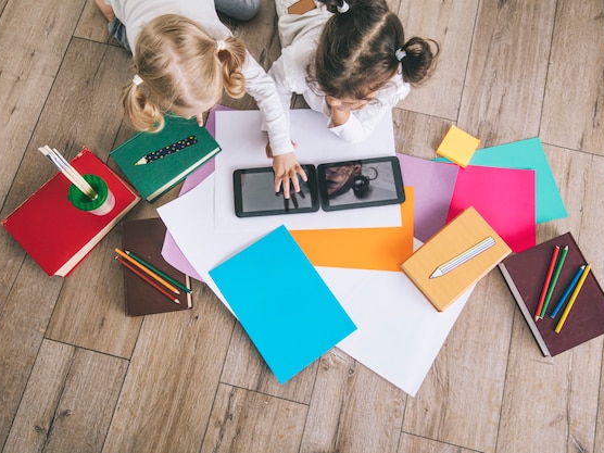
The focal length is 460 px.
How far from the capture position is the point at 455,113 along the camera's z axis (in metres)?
1.05

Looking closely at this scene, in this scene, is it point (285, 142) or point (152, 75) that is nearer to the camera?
point (152, 75)

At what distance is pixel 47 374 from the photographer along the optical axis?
920 mm

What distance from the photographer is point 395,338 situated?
925 mm

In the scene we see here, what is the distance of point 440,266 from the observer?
90cm

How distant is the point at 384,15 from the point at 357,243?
1.39 feet

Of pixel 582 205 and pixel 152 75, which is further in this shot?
pixel 582 205

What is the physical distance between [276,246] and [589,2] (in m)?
0.95

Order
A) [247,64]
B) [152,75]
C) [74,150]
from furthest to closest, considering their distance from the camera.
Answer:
[74,150]
[247,64]
[152,75]

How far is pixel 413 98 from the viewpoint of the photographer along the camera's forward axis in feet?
3.43

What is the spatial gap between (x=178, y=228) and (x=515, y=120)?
30.7 inches

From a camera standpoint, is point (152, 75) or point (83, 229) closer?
point (152, 75)

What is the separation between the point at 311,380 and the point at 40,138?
780mm

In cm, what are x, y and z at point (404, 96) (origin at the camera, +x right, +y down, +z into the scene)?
(22, -28, 100)

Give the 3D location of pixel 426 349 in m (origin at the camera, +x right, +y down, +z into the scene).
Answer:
(0.25, 0.24, 0.93)

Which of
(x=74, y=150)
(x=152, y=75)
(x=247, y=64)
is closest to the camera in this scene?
(x=152, y=75)

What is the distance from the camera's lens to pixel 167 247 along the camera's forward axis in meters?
0.93

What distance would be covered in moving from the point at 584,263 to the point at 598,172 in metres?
0.24

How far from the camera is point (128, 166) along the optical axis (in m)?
0.95

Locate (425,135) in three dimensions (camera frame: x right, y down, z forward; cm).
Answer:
(27, -20, 103)

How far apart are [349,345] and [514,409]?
353 mm

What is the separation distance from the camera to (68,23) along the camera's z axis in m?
1.07

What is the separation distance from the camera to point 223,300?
0.92 metres
